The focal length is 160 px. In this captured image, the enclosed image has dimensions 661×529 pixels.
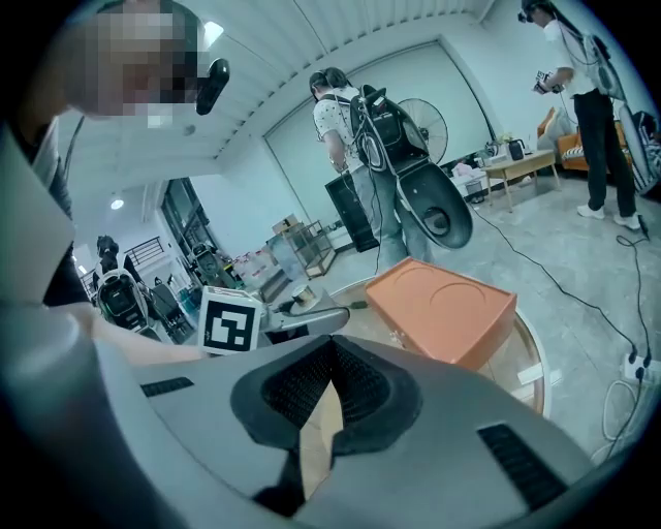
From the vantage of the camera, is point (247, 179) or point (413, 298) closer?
point (413, 298)

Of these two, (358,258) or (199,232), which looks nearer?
(358,258)

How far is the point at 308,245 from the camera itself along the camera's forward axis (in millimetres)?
2373

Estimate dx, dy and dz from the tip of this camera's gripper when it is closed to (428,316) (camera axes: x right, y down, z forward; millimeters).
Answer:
(151, 31, 98)

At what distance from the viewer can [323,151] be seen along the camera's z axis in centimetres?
228.8

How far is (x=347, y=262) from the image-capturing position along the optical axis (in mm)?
2147

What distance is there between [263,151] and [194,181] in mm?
2532

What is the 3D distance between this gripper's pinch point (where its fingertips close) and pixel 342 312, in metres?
0.105

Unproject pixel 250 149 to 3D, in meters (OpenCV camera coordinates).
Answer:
(-1.537, -2.110, 2.396)

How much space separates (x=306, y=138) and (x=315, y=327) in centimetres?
302.0

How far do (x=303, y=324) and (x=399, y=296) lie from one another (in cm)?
18.8

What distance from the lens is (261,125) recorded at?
2136mm

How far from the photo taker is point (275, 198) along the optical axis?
107.19 inches

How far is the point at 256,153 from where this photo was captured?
7.901ft

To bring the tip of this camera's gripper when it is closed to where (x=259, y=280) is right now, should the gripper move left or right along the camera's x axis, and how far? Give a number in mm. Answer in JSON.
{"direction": "left", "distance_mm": 1313}

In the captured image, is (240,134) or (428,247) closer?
(428,247)

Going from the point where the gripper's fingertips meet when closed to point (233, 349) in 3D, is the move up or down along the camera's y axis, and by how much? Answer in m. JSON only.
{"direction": "down", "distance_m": 0.046}

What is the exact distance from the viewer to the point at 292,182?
8.740 ft

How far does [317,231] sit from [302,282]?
0.960m

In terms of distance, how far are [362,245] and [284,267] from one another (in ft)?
4.375

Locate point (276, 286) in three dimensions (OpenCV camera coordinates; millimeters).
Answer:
(-928, 438, 2515)

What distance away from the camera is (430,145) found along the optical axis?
51.36 inches

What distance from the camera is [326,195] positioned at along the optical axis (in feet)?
8.554

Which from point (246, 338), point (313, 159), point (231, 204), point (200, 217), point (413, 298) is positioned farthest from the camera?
point (200, 217)

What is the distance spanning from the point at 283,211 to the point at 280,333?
9.560ft

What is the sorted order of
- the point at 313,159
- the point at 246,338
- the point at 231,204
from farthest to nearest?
the point at 231,204, the point at 313,159, the point at 246,338

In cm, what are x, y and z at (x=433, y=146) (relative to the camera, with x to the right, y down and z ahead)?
(109.1, -123.0, 128.0)
